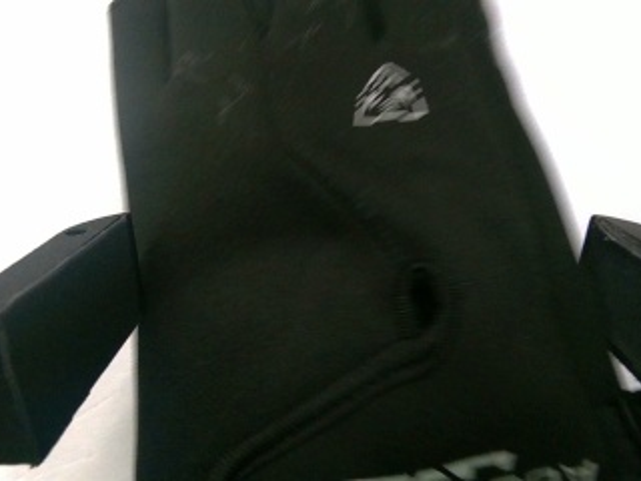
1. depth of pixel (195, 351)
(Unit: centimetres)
approx. 8.5 centimetres
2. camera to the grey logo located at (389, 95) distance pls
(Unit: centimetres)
approx. 10.9 centimetres
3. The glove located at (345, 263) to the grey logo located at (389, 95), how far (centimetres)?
approx. 4.7 centimetres
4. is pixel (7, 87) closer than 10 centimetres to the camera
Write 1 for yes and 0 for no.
0
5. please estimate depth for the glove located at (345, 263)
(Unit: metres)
approx. 0.091 metres
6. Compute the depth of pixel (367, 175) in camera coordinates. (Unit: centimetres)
approx. 9.9 centimetres
